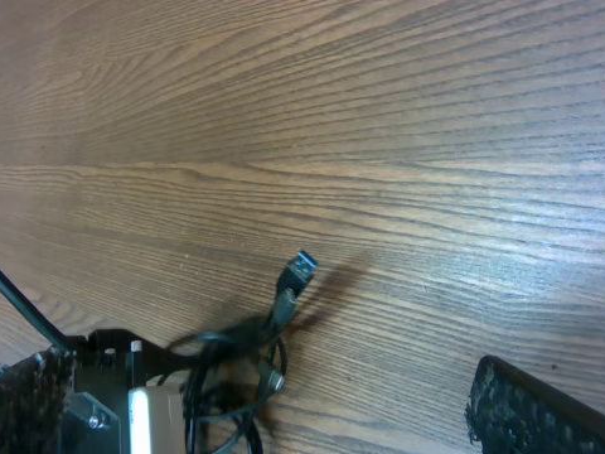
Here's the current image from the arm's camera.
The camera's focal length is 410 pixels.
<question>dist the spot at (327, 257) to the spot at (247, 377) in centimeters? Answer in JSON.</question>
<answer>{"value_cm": 11.3}</answer>
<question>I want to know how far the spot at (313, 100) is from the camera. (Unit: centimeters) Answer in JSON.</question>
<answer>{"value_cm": 31.0}</answer>
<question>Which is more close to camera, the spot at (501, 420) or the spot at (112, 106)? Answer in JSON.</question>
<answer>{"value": "spot at (501, 420)"}</answer>
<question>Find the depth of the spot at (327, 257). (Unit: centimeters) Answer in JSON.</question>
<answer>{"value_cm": 28.9}</answer>
